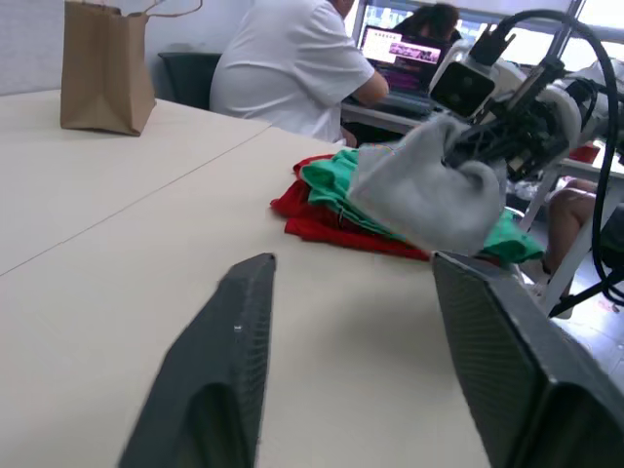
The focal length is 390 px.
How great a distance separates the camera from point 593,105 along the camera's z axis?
0.281 meters

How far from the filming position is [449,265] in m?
0.086

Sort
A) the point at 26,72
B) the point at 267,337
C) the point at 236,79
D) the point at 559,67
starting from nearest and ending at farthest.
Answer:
the point at 267,337 < the point at 559,67 < the point at 26,72 < the point at 236,79

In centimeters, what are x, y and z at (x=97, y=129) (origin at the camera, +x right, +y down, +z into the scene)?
(-30.3, -14.6, 53.9)

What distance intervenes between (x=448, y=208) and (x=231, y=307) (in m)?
0.206

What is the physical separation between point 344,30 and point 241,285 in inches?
39.98

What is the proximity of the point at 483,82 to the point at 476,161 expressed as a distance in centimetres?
6.1

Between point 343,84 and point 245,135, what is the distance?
0.435 meters

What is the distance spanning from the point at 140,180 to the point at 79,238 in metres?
0.128

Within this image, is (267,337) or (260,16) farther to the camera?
(260,16)

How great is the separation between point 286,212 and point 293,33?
2.283ft

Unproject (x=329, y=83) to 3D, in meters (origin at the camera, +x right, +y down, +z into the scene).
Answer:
(0.044, -0.378, 0.972)

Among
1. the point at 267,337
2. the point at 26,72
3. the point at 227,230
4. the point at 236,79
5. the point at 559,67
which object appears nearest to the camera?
the point at 267,337

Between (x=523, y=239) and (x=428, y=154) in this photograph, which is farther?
(x=523, y=239)

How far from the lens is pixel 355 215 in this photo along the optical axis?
388 millimetres

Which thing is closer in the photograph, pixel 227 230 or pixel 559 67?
pixel 559 67

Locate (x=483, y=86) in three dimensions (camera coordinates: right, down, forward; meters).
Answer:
(0.121, -0.104, 0.270)

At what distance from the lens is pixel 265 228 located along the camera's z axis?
37.9cm

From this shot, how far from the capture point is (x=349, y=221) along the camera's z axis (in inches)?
15.38

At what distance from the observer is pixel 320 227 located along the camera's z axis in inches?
15.06

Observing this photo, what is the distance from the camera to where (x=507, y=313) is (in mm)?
64

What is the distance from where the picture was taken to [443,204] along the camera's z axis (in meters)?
0.245

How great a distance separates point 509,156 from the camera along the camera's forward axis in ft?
0.860
